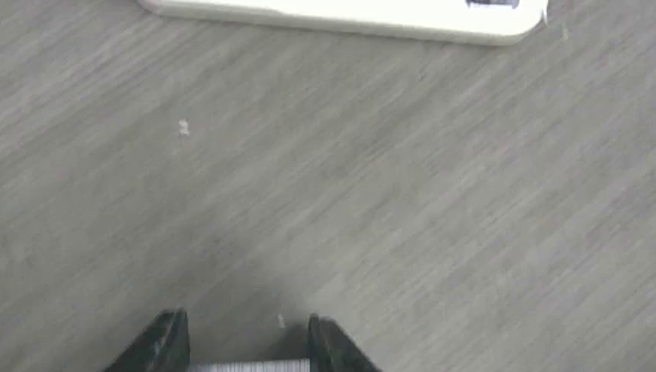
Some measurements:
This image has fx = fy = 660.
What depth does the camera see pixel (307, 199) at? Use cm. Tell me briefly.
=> Roughly 16.1 centimeters from the viewpoint.
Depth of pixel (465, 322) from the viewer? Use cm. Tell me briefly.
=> Roughly 15.7 centimeters.
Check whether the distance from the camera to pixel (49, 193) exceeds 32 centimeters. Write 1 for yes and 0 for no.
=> 0
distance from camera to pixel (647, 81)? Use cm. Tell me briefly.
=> 18.3 centimeters from the camera.
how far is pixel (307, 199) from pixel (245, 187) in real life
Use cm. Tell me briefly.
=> About 1.5 centimeters.
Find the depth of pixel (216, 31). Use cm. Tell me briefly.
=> It's about 17.1 centimeters away.
